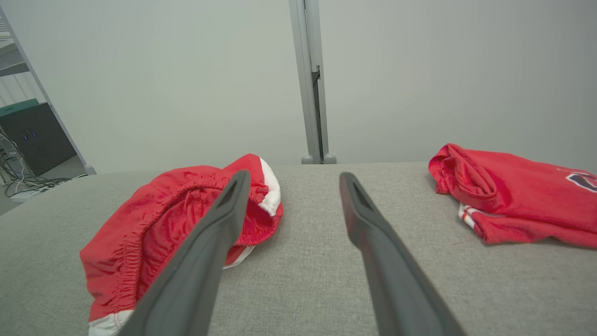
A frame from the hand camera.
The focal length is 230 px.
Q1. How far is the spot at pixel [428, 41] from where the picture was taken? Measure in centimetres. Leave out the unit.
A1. 51.2

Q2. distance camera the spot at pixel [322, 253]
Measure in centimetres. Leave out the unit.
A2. 22.9

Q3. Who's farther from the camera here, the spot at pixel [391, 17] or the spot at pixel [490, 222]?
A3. spot at pixel [391, 17]

